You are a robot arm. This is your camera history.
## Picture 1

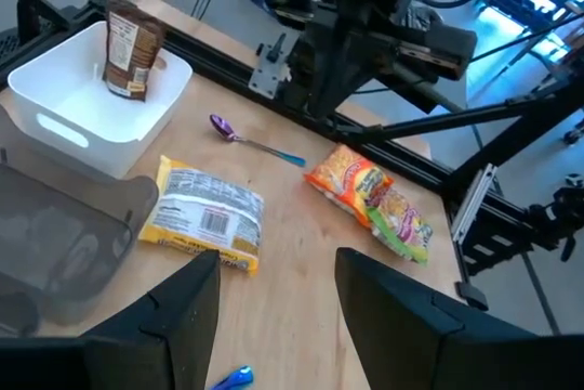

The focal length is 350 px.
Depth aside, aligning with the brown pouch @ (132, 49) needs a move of 15.3 cm left and 8.3 cm up.
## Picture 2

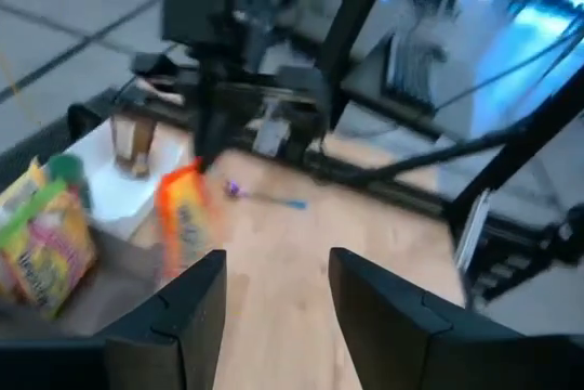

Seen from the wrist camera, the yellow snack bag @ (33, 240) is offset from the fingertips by 23.0 cm left.
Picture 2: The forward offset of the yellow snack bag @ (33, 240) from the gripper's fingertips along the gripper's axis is 22.8 cm.
